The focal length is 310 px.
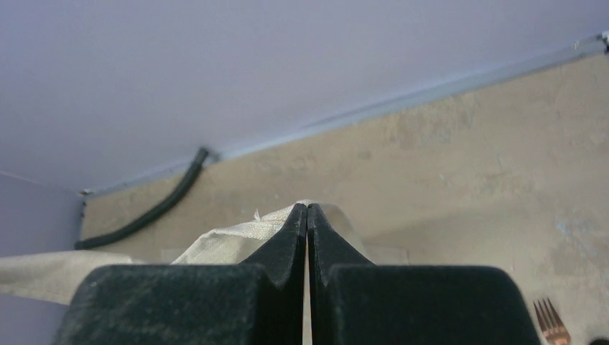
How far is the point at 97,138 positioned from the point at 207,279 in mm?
700

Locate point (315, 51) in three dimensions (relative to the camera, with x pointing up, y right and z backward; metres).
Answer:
(0.189, 0.008, -0.466)

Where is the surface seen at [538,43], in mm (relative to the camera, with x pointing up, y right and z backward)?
(220, 373, -504)

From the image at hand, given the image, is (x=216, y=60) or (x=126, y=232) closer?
(x=216, y=60)

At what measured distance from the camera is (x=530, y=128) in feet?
1.605

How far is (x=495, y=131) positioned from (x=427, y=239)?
0.210 metres

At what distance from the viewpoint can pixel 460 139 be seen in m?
0.521

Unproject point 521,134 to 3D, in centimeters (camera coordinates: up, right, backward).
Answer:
(7.0, 33.5, -49.2)

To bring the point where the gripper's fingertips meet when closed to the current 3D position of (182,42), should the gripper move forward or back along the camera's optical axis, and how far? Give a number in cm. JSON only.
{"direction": "forward", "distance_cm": 27.6}

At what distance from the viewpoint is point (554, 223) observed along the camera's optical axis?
17.29 inches

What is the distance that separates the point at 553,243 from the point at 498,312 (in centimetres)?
52.0

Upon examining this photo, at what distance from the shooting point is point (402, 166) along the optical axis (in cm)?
53.9

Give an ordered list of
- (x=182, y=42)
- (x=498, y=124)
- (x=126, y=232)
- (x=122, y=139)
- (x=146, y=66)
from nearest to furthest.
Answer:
1. (x=182, y=42)
2. (x=146, y=66)
3. (x=498, y=124)
4. (x=122, y=139)
5. (x=126, y=232)

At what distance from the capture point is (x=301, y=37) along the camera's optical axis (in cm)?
43.9

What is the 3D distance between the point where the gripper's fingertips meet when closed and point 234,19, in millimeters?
351

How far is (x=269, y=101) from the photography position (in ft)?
1.842

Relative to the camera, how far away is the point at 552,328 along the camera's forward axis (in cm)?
39.8

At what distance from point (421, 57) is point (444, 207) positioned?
9.63 inches

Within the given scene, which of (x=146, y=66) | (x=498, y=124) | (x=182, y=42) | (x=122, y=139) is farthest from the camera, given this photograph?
(x=122, y=139)

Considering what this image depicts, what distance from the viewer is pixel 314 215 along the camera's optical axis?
0.124 meters

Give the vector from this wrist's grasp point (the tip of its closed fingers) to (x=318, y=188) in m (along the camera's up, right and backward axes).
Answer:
(-0.005, 0.017, -0.428)

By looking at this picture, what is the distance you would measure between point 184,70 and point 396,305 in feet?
1.687

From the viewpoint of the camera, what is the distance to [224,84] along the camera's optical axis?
0.508 m

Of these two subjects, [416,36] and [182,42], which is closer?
[182,42]

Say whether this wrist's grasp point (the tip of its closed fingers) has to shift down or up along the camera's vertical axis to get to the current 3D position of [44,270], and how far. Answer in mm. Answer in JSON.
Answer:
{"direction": "down", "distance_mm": 78}

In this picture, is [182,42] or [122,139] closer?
[182,42]

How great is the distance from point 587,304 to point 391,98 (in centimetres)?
41.7
